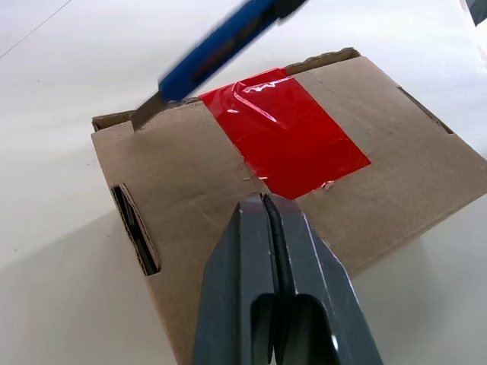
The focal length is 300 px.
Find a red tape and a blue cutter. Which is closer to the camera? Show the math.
Red tape: pixel (286, 141), depth ≈ 13.1 cm
Blue cutter: pixel (217, 54), depth ≈ 10.9 cm
Depths: 10.9 < 13.1
Closer: blue cutter
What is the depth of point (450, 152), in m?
0.134
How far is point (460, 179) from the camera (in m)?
0.125
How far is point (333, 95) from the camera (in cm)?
15.1
